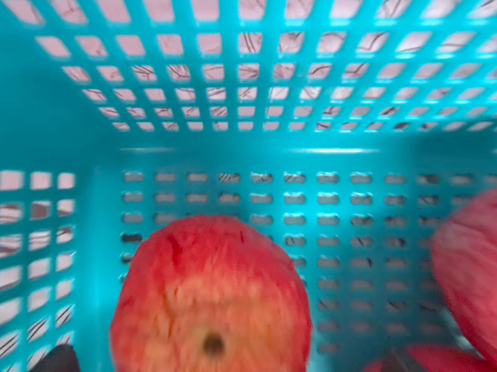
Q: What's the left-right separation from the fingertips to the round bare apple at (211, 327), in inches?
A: Left: 0.2 in
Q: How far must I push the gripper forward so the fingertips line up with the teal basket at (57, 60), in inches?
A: 1.7 in
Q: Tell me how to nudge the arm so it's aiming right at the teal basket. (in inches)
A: Left: 2.0 in / up: 2.7 in
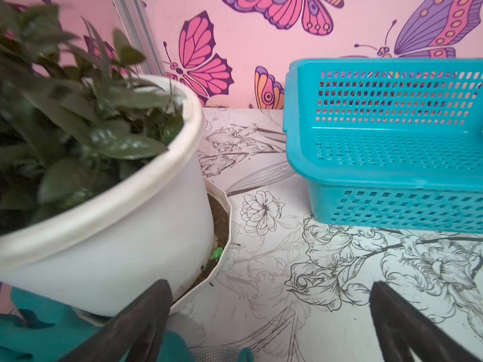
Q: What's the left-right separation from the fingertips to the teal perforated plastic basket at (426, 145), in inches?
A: Right: 10.1 in
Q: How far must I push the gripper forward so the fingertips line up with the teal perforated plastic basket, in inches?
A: 10.1 in
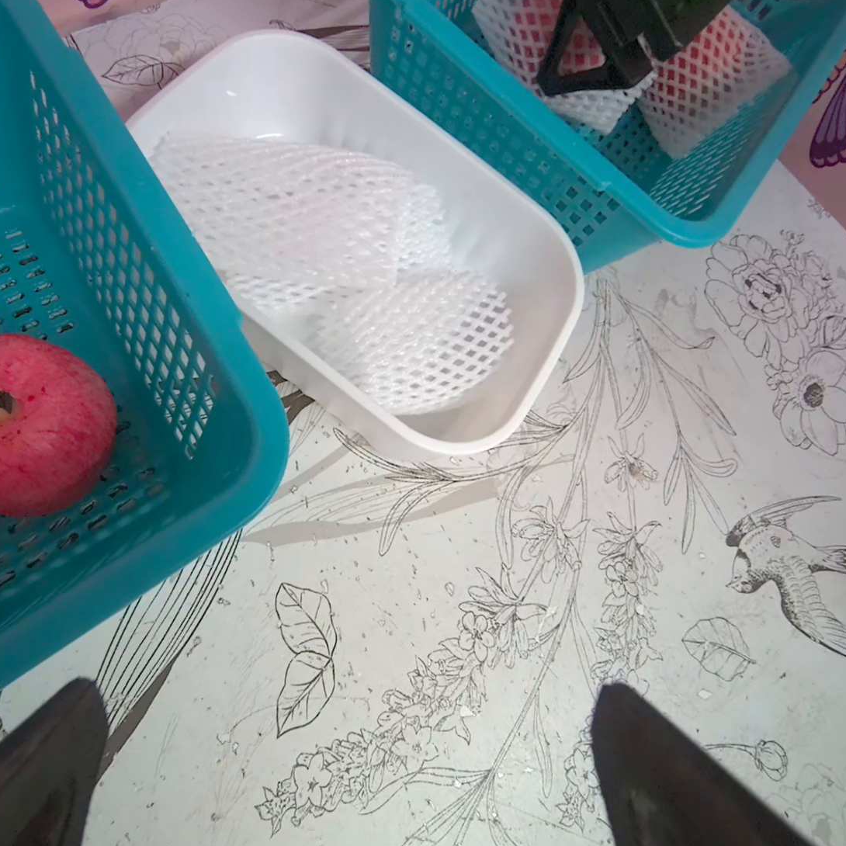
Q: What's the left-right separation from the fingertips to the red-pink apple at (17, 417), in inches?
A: Left: 5.1 in
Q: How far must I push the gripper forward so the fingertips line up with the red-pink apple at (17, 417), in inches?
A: 4.7 in
